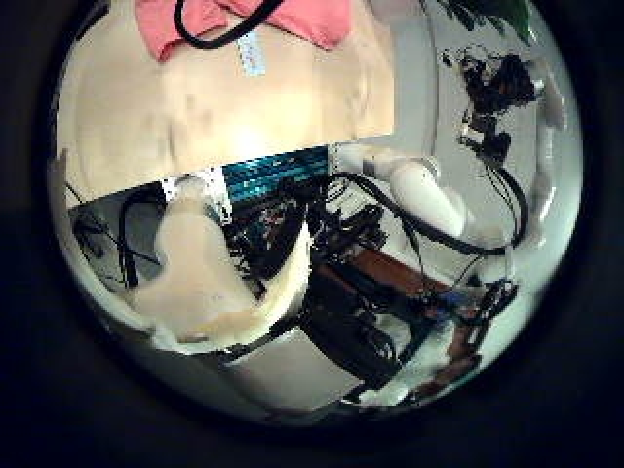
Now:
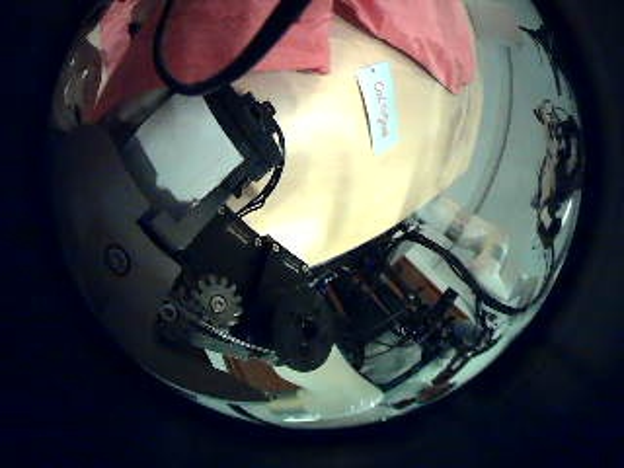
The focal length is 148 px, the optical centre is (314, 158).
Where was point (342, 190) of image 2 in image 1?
[227, 94]
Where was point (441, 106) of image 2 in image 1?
[311, 56]
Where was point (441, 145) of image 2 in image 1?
[324, 88]
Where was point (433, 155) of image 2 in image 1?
[315, 93]
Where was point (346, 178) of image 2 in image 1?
[228, 87]
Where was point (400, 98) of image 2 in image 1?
[262, 49]
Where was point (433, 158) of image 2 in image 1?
[317, 97]
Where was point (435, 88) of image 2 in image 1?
[300, 47]
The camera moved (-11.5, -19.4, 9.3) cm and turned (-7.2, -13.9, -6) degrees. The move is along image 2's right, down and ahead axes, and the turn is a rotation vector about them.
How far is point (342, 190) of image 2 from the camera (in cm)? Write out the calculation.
In image 1: (227, 94)
Lens distortion: too large to triangulate
Depth ≈ 15.2 cm
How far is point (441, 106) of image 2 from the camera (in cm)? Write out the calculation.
In image 1: (311, 56)
Lens distortion: too large to triangulate
Depth ≈ 18.6 cm
